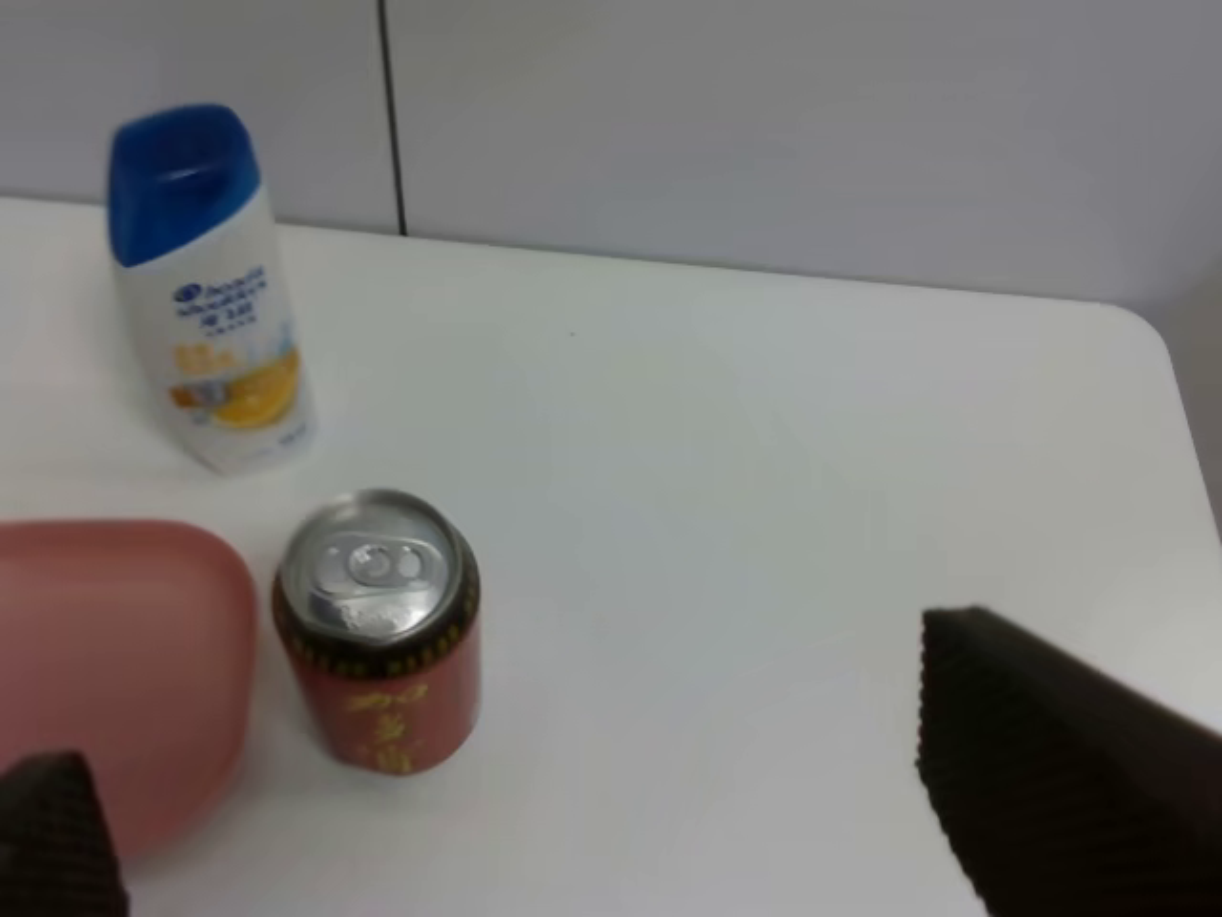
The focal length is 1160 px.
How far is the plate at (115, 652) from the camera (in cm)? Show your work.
True size ~ 13.2 cm
Edge pixels: (129, 522), (129, 862)
Apparent size = 862 - 522 = 340 px
Distance = focal length * true size / apparent size = 1160 * 13.2 / 340 = 45.0 cm
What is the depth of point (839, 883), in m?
0.41
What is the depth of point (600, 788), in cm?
42.9
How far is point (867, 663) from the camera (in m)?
0.47
